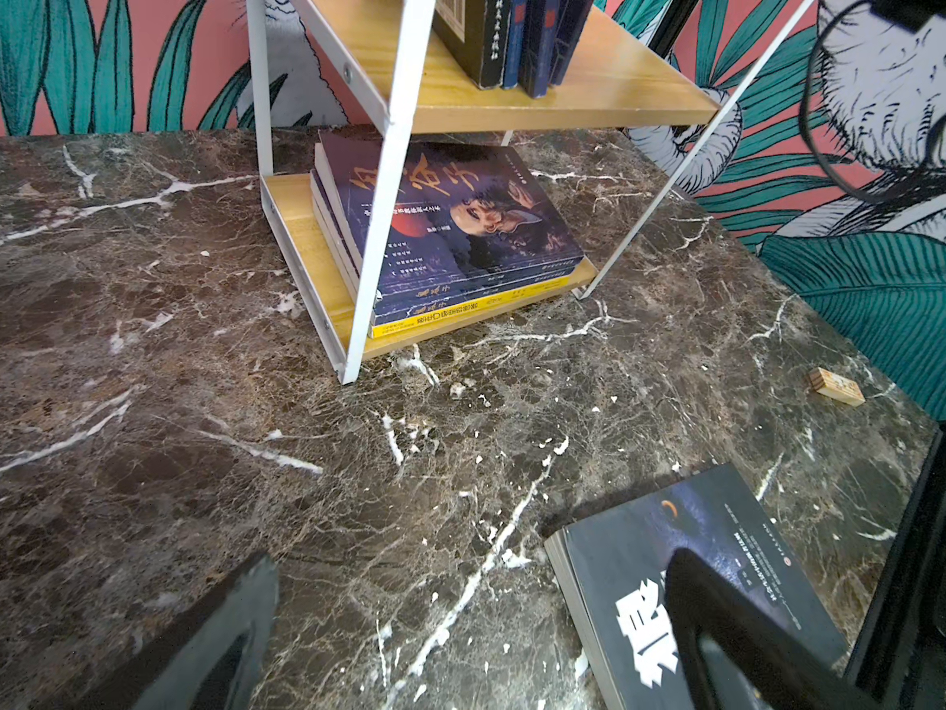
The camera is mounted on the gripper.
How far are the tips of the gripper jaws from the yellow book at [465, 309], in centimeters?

It's 25.9 cm.

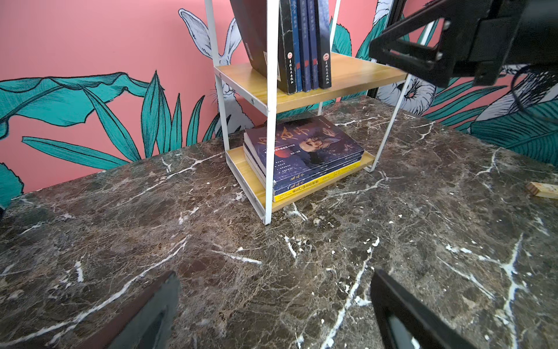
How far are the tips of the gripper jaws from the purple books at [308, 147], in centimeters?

It's 32.7 cm.

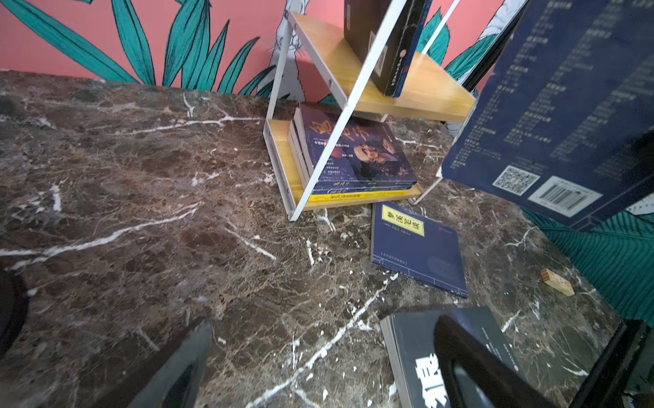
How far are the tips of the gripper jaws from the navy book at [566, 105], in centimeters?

It's 21.3 cm.

